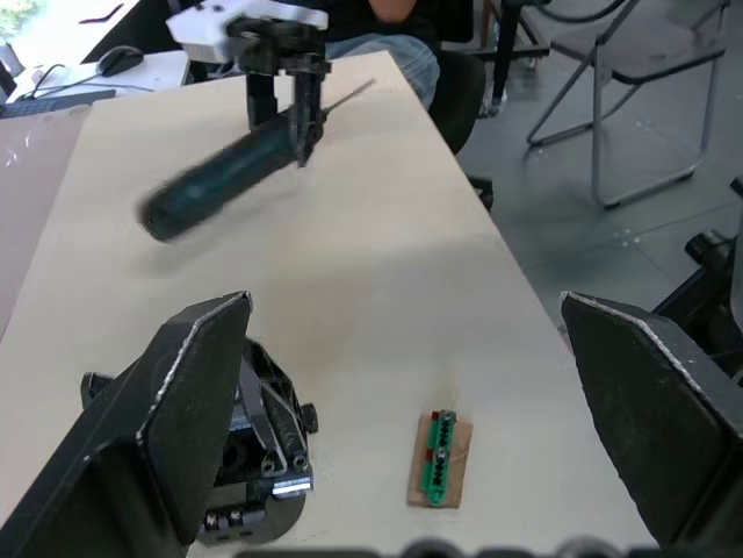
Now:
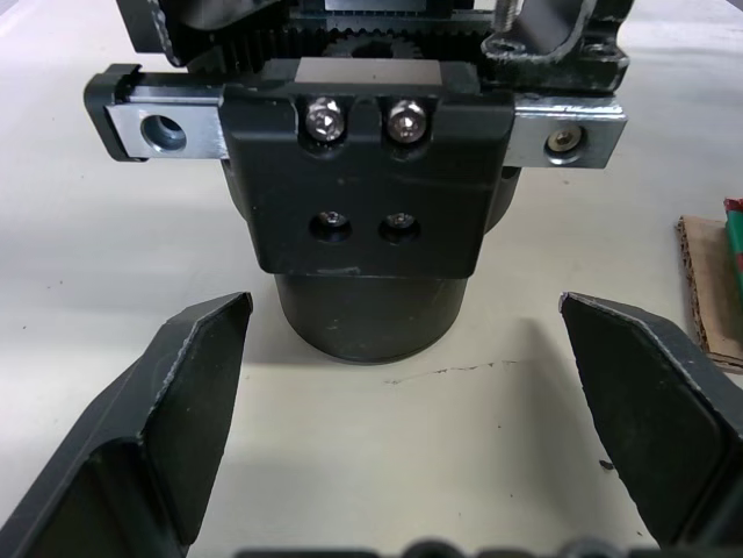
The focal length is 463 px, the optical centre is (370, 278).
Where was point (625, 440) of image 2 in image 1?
on the gripper
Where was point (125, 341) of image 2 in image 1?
out of view
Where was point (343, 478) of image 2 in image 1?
out of view
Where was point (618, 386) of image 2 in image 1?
on the gripper
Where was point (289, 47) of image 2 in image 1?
hidden
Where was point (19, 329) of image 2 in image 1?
out of view
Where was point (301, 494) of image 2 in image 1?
out of view
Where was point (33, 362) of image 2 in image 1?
out of view
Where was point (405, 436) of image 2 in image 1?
out of view
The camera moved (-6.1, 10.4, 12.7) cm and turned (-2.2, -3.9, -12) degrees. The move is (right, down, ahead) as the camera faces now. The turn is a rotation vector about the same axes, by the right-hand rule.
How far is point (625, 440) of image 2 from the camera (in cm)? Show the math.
In image 1: it moves with the camera, so can't triangulate
Estimated depth ≈ 7.7 cm
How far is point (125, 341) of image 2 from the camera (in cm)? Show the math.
In image 1: out of view, so can't triangulate
Estimated depth ≈ 11.8 cm
